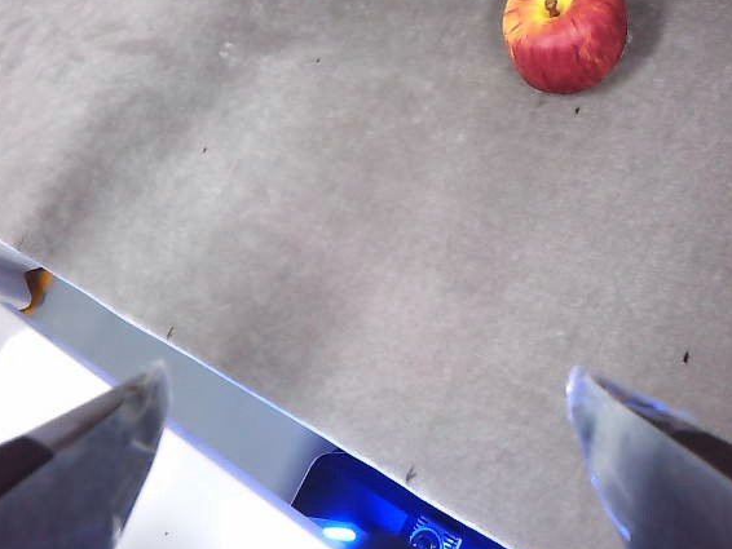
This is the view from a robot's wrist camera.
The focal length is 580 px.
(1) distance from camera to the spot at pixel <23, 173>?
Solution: 23.7 inches
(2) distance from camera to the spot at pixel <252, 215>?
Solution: 18.0 inches
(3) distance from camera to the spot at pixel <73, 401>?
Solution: 18.5 inches
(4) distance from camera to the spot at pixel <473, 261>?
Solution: 14.5 inches
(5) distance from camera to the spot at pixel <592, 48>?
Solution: 12.8 inches
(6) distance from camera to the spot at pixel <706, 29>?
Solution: 13.9 inches
